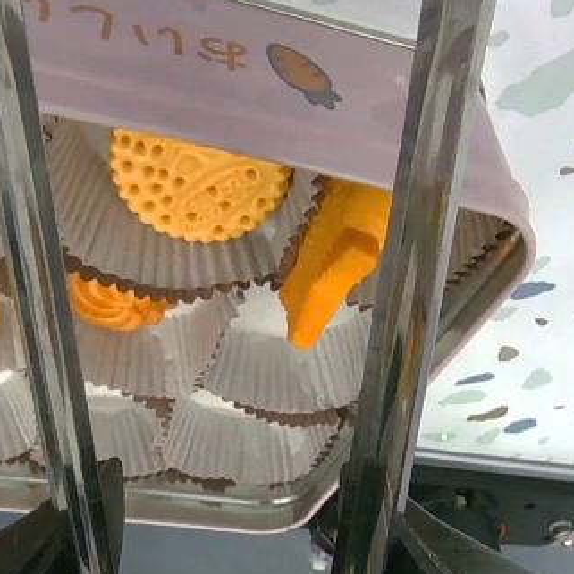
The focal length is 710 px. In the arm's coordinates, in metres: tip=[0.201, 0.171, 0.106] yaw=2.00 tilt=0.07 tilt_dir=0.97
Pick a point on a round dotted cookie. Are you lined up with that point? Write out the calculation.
Round dotted cookie: pixel (197, 185)
Where the gripper would land: (223, 232)
Offset right in the picture ≈ -0.007 m
Offset up in the picture ≈ 0.014 m
Picture right, in the arm's axes = (cos(yaw), sin(yaw)) = (cos(2.00), sin(2.00)) = (-0.416, 0.909)
Picture up, in the arm's axes = (-sin(yaw), cos(yaw)) = (-0.909, -0.416)
Move = offset right · picture right + offset up · picture up = -0.007 · (-0.416, 0.909) + 0.014 · (-0.909, -0.416) = (-0.010, -0.012) m
New position = tip + move = (0.201, 0.171) + (-0.010, -0.012) = (0.191, 0.159) m
Distance to move = √((-0.010)² + (-0.012)²) = 0.016 m
Lined up (within 0.02 m)? 0.016 < 0.02, so yes
